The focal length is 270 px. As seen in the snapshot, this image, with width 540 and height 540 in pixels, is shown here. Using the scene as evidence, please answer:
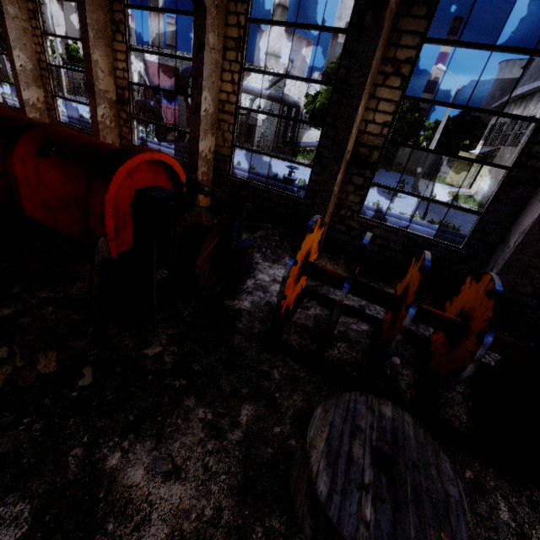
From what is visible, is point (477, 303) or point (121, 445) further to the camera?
point (477, 303)

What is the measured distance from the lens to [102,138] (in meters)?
10.1

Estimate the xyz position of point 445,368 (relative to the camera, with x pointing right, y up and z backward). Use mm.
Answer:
(2685, -1507, -4141)

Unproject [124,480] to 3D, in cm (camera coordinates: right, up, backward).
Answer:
(-151, -218, -280)

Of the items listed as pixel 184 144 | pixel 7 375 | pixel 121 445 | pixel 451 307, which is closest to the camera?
pixel 121 445

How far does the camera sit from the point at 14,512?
8.06 feet

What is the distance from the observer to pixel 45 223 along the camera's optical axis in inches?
262

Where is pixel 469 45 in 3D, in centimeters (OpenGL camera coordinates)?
(415, 468, -562)

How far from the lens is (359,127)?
7012 mm

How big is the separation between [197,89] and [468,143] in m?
49.5

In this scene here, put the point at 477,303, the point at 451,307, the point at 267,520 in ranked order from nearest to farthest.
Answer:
1. the point at 267,520
2. the point at 477,303
3. the point at 451,307

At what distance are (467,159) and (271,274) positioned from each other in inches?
211

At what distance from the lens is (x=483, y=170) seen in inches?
1183

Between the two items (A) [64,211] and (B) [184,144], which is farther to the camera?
(B) [184,144]

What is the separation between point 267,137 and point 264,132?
0.70m

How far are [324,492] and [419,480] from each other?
102cm

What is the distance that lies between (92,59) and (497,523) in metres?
14.2

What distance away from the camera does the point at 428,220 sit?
1622cm

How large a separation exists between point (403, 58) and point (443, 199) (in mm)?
23753

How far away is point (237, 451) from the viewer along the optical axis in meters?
3.24

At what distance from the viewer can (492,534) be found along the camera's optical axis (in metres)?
3.02

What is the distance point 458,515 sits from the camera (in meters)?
2.45

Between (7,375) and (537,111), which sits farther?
(537,111)
